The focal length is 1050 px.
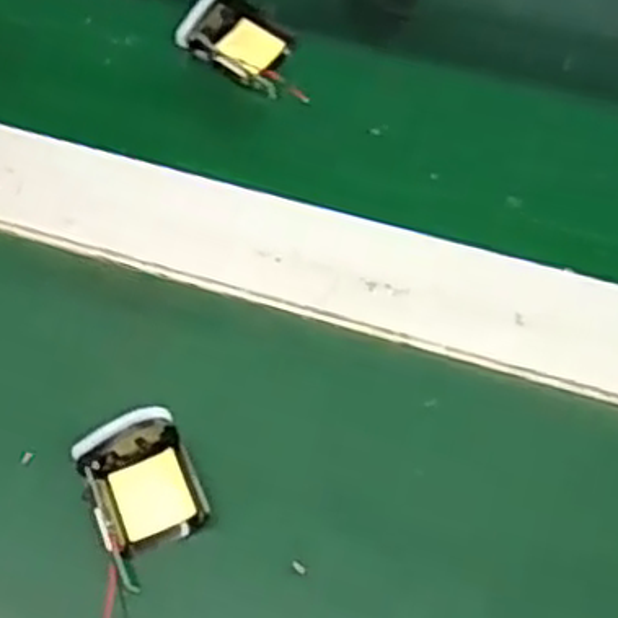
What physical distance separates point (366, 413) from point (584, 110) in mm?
180

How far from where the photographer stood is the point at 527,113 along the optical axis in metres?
0.46

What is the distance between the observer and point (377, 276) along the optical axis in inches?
16.13

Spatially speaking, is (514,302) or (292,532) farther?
(514,302)

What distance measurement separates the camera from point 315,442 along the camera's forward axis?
1.239ft

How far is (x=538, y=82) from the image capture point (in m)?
0.47

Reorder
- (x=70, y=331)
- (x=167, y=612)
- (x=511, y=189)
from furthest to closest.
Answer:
(x=511, y=189)
(x=70, y=331)
(x=167, y=612)

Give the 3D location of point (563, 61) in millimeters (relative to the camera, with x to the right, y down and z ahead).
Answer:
(114, -112, 476)

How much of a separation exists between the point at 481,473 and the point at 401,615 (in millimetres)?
57

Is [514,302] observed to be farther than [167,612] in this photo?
Yes

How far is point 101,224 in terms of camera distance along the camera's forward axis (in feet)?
1.36

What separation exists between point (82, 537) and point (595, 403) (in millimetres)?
189

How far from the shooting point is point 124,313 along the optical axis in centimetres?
39.1

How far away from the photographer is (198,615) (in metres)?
0.35

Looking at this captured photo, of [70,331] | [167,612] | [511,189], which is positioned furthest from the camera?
[511,189]

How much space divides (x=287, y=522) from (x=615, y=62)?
0.26 metres

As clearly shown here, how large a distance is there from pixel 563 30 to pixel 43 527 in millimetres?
317

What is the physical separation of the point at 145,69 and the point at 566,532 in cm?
26.5

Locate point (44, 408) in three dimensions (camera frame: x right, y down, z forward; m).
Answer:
(-0.096, 0.036, 0.377)

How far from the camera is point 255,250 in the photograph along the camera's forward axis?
416 millimetres

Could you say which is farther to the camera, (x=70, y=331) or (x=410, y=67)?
(x=410, y=67)

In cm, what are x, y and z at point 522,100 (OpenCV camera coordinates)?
(9.4, -9.3, 46.7)

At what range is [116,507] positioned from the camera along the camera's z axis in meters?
0.36
